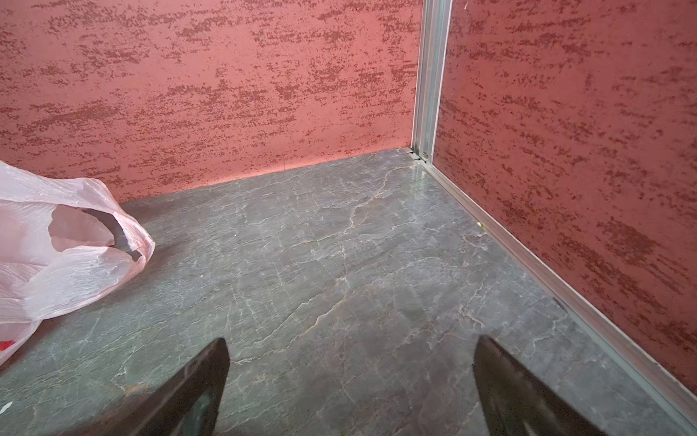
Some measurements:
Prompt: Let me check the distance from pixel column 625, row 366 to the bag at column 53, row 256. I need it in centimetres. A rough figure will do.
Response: I get 48cm.

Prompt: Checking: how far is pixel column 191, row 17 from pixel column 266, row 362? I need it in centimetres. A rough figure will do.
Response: It's about 40cm.

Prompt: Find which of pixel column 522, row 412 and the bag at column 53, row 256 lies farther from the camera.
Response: The bag at column 53, row 256 sits farther back.

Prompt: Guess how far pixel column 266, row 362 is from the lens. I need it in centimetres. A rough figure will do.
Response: It's 20cm away.

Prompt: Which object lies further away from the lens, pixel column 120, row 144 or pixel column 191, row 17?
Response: Pixel column 120, row 144 sits farther back.

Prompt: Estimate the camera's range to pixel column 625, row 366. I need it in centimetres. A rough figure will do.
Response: Somewhere near 18cm.

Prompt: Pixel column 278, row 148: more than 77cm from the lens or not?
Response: No.

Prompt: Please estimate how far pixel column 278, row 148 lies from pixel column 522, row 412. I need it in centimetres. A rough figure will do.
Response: It comes to 45cm.

